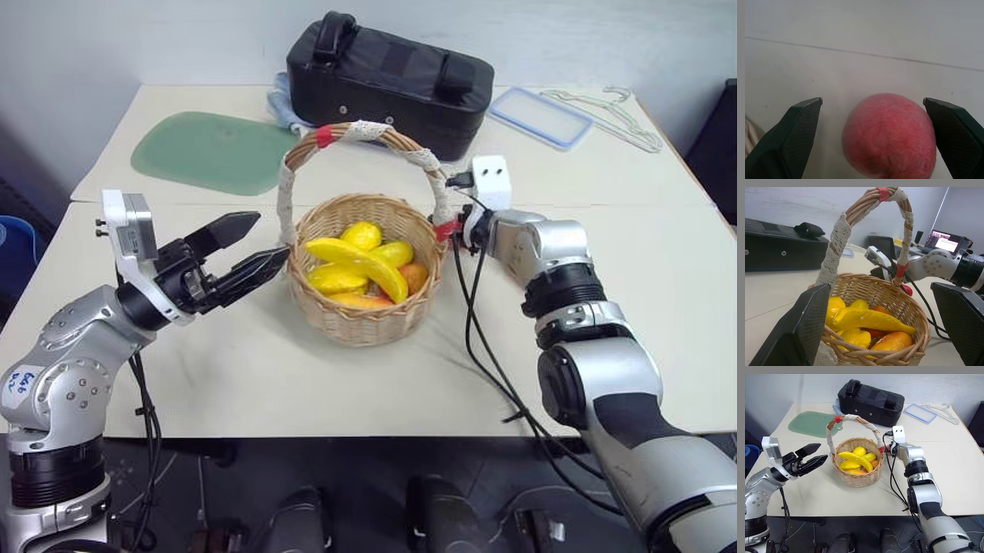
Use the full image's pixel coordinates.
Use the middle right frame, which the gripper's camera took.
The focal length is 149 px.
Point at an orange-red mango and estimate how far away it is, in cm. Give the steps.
Position in the image: (892, 340)
Endpoints: (877, 341), (912, 341)
Apparent size = 912 - 877 = 35 px
True size ≈ 5.3 cm
Depth = focal length × true size / apparent size = 149 × 5.3 / 35 = 22.6 cm
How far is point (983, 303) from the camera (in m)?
0.07
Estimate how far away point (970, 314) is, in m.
0.06
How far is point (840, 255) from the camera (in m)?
0.14
